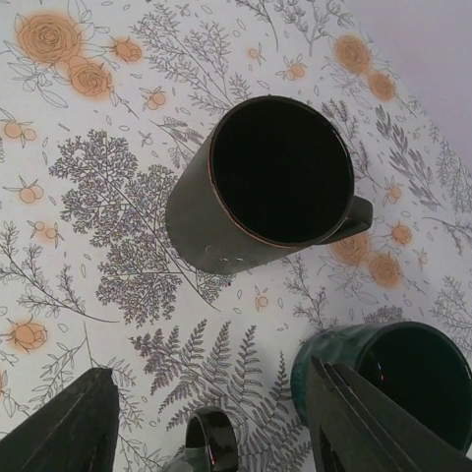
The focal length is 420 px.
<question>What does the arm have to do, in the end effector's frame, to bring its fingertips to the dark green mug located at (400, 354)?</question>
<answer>Right: 12.3 cm, then down: 12.4 cm, then forward: 15.9 cm</answer>
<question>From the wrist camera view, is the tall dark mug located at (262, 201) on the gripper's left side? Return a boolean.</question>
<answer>False</answer>
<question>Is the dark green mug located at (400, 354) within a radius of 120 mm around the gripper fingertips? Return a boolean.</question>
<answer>False</answer>
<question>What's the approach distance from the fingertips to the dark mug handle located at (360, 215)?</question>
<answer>15.9 cm</answer>
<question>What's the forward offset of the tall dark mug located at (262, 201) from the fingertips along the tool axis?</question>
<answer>20.4 cm</answer>
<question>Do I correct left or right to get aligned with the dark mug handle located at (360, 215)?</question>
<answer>Right</answer>
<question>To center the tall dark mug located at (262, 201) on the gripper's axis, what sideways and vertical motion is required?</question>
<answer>Right: 2.6 cm, then down: 3.0 cm</answer>
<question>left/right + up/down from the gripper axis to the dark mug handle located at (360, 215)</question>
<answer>Right: 8.0 cm, then down: 2.1 cm</answer>
